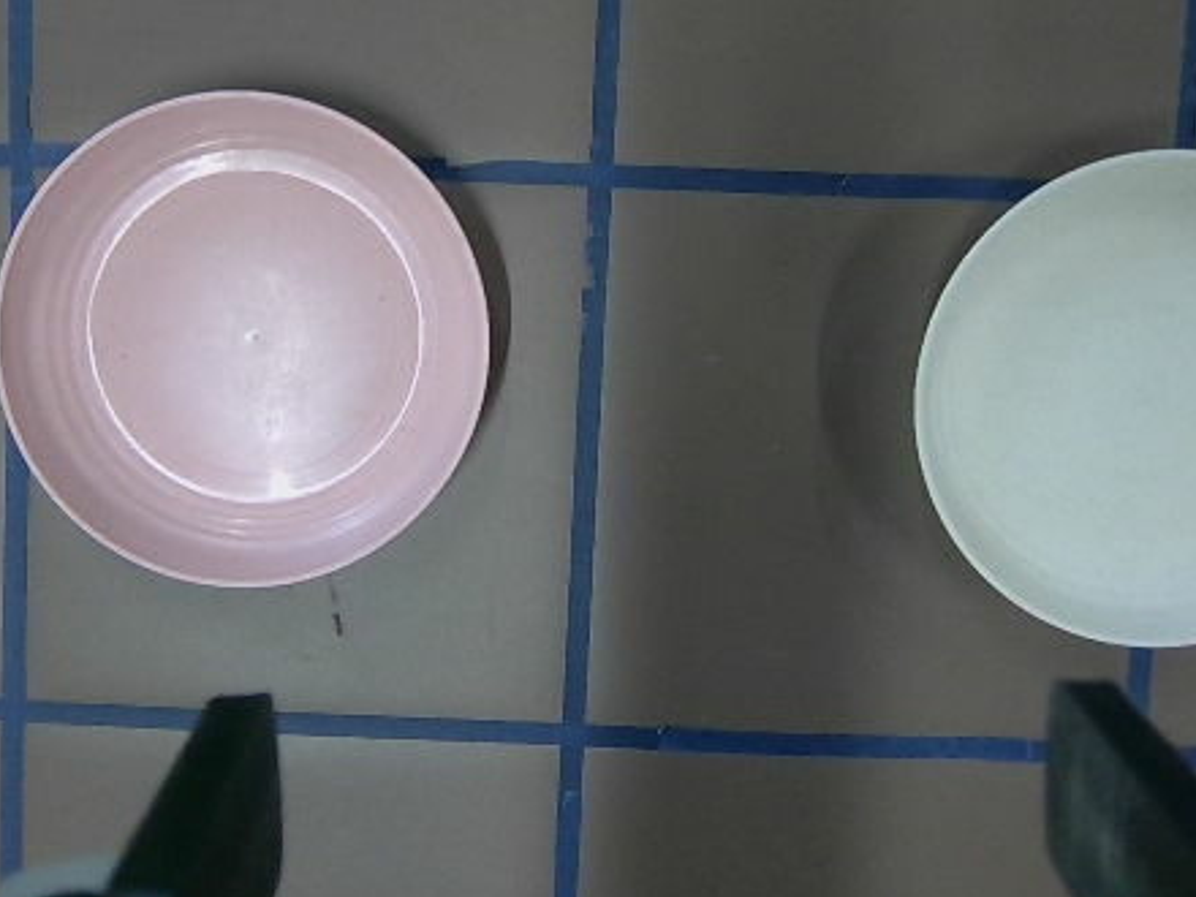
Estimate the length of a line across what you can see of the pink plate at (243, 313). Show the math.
Physical size ≈ 20.1 cm
Opposite edges: (241, 93), (241, 583)
Apparent size = 583 − 93 = 490 px
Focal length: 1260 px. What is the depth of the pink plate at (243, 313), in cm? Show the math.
Depth = focal length × physical size ÷ apparent size = 1260 × 20.1 ÷ 490 = 51.7 cm
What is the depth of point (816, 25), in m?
0.522
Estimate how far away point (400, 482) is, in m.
0.527
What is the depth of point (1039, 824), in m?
0.546
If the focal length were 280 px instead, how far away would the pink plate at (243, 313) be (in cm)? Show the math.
Depth = focal length × physical size ÷ apparent size = 280 × 20.1 ÷ 490 = 11.5 cm
